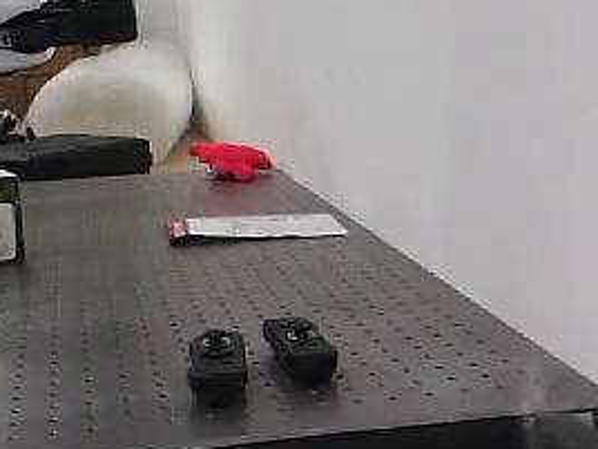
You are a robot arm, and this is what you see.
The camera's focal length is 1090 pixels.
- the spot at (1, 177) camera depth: 113.4 centimetres
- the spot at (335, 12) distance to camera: 135.8 centimetres
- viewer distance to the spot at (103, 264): 114.2 centimetres
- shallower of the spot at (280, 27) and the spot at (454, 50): The spot at (454, 50)
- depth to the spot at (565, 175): 76.6 centimetres
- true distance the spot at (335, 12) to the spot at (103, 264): 45.1 centimetres
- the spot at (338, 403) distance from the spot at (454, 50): 38.0 centimetres
